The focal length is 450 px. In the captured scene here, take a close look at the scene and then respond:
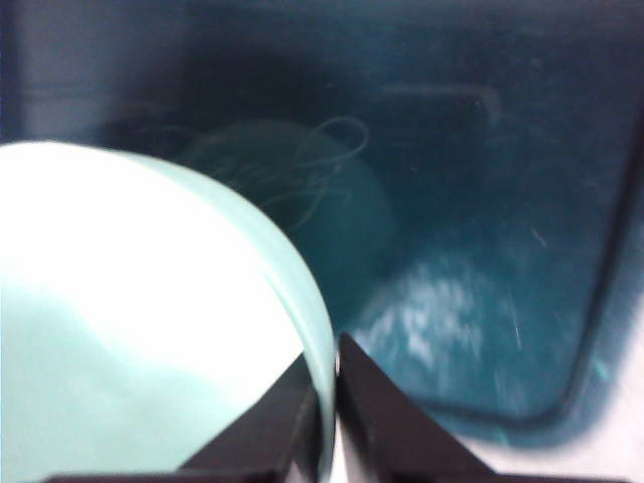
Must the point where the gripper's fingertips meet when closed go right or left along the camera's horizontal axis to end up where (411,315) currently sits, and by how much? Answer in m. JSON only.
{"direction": "right", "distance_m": 0.027}

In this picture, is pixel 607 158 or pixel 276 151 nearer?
pixel 607 158

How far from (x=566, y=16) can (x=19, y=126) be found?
0.188 meters

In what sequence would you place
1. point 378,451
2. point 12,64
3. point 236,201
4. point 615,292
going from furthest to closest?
point 12,64 → point 615,292 → point 236,201 → point 378,451

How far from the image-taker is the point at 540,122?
0.132 metres

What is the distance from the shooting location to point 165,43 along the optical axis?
0.150 meters

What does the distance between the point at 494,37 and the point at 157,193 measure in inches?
4.20

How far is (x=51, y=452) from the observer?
5.42 inches

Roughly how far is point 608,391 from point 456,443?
0.108 m

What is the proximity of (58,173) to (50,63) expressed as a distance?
63 mm

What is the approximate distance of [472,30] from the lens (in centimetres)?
13.0

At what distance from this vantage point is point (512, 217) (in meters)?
0.142

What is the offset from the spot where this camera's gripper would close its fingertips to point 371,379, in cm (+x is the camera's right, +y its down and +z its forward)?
(0.8, -0.1, -2.9)

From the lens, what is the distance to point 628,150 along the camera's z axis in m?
0.129

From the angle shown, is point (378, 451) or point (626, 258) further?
point (626, 258)

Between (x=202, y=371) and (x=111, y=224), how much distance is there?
0.056m

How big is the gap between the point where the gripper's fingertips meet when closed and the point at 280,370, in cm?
3.0

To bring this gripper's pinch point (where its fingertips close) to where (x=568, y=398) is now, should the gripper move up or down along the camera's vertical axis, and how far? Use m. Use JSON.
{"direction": "down", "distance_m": 0.024}

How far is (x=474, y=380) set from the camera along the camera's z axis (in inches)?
6.28

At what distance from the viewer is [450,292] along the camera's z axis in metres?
0.153

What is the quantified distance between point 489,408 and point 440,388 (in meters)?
0.018

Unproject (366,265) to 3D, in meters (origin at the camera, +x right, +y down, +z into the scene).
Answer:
(0.013, 0.009, 0.157)

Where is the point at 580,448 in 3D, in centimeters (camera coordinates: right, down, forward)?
(8.8, 7.4, 16.1)

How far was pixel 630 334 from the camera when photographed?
14.4cm

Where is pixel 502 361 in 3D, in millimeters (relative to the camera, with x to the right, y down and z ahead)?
(59, 41, 155)

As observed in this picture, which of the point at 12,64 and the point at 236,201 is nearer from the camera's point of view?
the point at 236,201

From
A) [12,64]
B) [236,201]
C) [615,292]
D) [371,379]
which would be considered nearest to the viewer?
[371,379]
